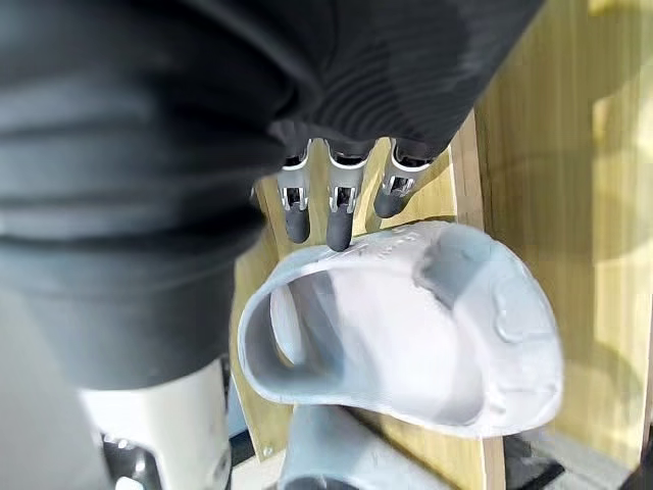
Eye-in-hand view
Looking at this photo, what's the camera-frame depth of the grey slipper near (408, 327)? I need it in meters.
Somewhere near 0.151 meters.
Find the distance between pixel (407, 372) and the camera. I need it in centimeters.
15.3 centimeters or so.
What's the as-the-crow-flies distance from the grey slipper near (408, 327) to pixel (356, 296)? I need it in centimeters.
They're about 3.4 centimeters apart.
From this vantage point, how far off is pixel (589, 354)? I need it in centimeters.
Approximately 23.5 centimeters.
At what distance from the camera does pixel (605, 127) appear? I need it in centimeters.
Roughly 18.9 centimeters from the viewpoint.
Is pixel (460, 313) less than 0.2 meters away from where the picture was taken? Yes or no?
Yes
